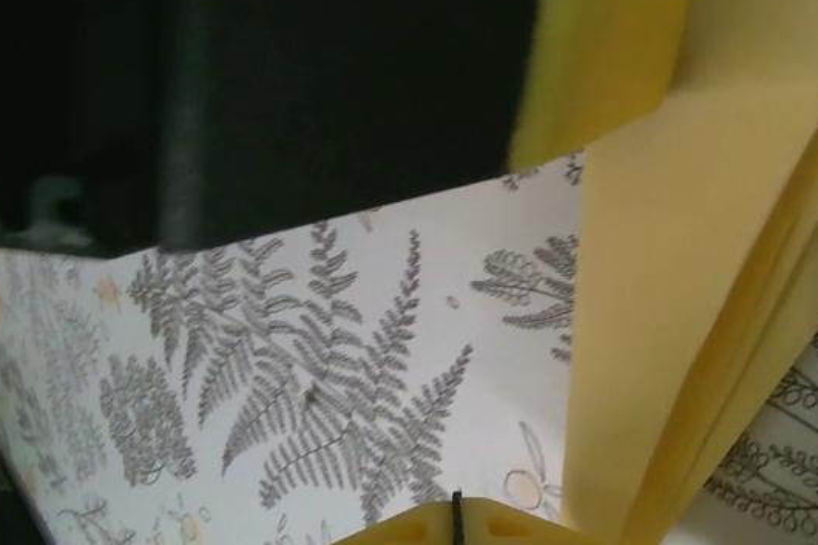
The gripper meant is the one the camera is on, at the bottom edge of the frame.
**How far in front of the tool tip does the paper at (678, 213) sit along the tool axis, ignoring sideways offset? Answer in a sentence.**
In the gripper's forward direction, the gap from the tips to the paper at (678, 213) measures 2.3 cm.

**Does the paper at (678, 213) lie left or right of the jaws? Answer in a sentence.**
To reach the paper at (678, 213), the hand has to go right.

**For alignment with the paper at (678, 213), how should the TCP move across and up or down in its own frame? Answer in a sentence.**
The gripper should go 3.6 cm to the right and 4.3 cm up.

